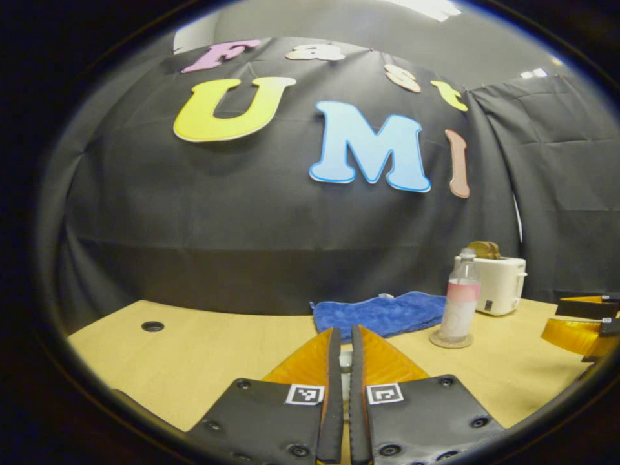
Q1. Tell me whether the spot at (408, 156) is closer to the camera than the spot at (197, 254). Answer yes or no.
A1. no

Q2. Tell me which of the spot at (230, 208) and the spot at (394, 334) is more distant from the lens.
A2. the spot at (230, 208)

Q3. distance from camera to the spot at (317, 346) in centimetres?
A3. 10.6 centimeters

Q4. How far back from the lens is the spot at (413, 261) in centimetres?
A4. 53.7 centimeters

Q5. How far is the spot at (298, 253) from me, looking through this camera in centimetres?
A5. 48.7 centimeters

